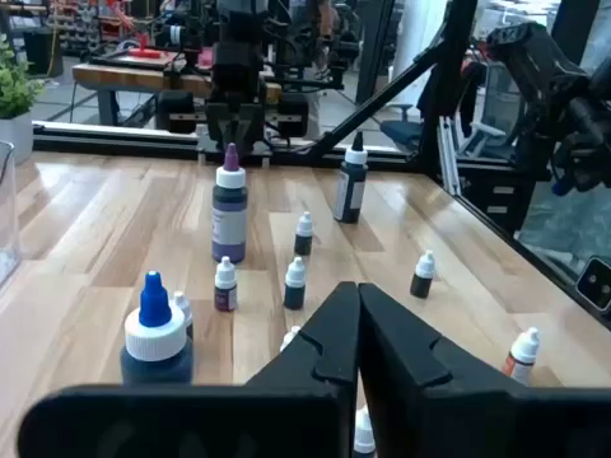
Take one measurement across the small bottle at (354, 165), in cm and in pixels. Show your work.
Real size ~ 12.4 cm
Edges: (345, 221), (360, 131)
Apparent size = sqrt((360 - 345)**2 + (221 - 131)**2) = 91 px
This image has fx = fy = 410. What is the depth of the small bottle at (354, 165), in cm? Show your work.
Depth = focal length * real size / apparent size = 410 * 12.4 / 91 = 55.9 cm
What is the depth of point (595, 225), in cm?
190.8
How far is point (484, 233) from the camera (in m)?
0.577
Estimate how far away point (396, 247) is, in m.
0.506
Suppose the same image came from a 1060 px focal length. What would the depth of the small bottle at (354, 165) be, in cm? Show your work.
Depth = focal length * real size / apparent size = 1060 * 12.4 / 91 = 144.4 cm
